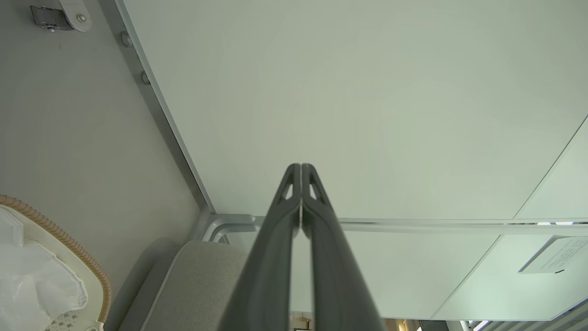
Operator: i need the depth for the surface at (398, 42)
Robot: Along the camera's viewing axis, the surface at (398, 42) is 46.6 centimeters out.
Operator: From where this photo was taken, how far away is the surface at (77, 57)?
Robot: The camera is separated from the surface at (77, 57) by 44.5 centimeters.
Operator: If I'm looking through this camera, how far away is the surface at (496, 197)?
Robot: The surface at (496, 197) is at a depth of 71.0 centimeters.
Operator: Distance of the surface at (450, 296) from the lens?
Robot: Measured from the camera, the surface at (450, 296) is 116.6 centimeters away.
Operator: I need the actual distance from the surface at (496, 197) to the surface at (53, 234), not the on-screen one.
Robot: Measured point to point, the surface at (496, 197) and the surface at (53, 234) are 108.0 centimeters apart.
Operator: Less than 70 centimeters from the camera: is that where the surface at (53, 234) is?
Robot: yep
